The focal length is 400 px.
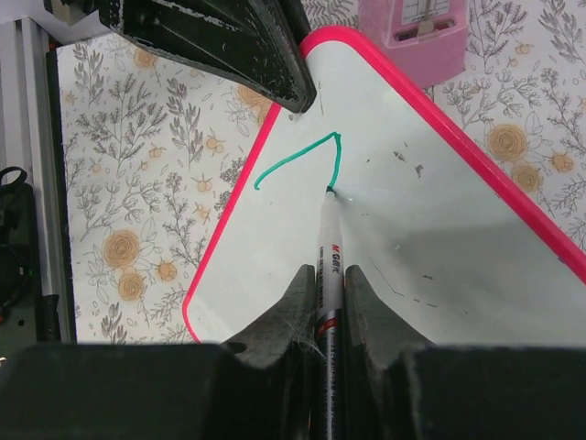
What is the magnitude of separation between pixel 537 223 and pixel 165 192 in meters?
0.372

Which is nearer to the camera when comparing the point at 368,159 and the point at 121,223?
the point at 368,159

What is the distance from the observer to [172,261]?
410 mm

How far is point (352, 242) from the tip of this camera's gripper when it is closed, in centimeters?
4.1

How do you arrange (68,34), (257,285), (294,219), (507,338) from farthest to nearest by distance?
(68,34), (257,285), (294,219), (507,338)

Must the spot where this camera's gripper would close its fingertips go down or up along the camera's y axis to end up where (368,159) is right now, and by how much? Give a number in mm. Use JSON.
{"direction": "up", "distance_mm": 46}

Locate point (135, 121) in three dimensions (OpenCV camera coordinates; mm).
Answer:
(-172, -108, 455)

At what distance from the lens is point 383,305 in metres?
0.099

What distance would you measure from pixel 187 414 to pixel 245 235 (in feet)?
0.716

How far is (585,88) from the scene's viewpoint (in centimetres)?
37.2

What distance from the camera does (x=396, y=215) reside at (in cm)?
16.5

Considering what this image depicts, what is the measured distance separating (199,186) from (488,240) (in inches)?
13.09

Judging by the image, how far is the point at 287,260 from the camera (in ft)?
0.755

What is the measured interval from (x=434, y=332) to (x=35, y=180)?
45.6 cm

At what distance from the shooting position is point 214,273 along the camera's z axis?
0.294 meters

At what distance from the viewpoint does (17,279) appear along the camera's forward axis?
1.358 ft

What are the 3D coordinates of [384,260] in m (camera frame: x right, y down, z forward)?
(0.042, 0.019, 0.177)

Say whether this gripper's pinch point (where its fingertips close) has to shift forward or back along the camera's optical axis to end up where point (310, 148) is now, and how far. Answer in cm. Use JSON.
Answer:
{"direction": "forward", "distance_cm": 3.8}

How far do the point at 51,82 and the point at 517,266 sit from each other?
537mm

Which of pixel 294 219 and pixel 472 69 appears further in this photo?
pixel 472 69

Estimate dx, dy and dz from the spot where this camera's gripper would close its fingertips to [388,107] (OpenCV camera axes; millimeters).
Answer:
(23, -64, 3)

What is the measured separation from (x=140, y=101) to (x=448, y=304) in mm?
414

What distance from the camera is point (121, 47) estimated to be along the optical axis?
479mm

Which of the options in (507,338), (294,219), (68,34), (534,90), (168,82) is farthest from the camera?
(68,34)

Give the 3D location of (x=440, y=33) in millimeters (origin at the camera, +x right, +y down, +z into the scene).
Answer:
(132, -167, 343)

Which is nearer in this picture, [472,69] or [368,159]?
[368,159]

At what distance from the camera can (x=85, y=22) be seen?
49.8 centimetres
